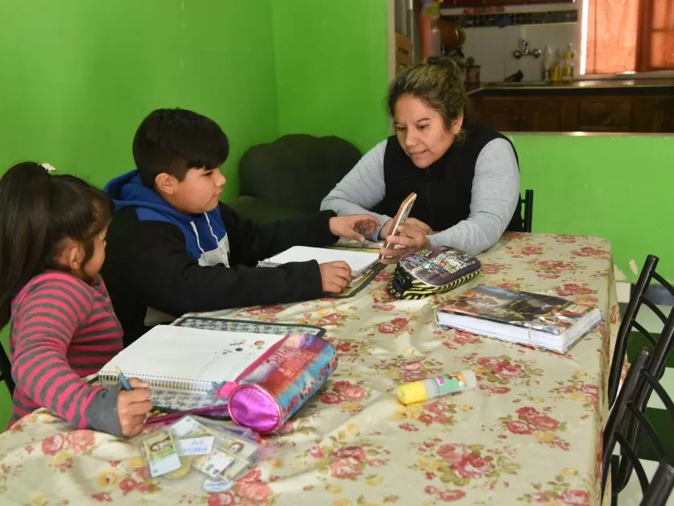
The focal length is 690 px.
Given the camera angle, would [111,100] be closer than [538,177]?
Yes

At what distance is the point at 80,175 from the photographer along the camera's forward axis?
2209 millimetres

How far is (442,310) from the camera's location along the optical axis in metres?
1.41

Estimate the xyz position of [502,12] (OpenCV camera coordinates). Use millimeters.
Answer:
(1146, -1664, 4809)

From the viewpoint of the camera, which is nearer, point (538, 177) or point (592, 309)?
point (592, 309)

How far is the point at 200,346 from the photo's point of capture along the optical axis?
1.23 m

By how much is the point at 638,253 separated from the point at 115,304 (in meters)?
2.66

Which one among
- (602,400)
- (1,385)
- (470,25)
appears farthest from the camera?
(470,25)

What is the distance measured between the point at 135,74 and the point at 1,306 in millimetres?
1333

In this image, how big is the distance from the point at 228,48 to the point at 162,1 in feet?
1.75

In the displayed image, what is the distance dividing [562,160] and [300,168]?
1.28m

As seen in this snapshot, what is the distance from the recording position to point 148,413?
43.0 inches

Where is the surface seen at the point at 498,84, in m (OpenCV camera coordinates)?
(1.09, -1.14, 4.70)

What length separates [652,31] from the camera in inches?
177

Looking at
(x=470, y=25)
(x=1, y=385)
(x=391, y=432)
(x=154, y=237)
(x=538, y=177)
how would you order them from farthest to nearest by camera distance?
(x=470, y=25)
(x=538, y=177)
(x=1, y=385)
(x=154, y=237)
(x=391, y=432)

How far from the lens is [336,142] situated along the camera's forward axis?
338 centimetres

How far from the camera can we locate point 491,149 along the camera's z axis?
215cm

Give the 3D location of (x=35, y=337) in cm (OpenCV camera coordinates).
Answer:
(-49, 14, 112)

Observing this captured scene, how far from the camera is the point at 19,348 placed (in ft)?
3.64

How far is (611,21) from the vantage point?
15.1 feet

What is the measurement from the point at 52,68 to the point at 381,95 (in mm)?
1792

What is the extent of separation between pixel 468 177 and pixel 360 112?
144 centimetres

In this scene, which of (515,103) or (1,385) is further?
(515,103)
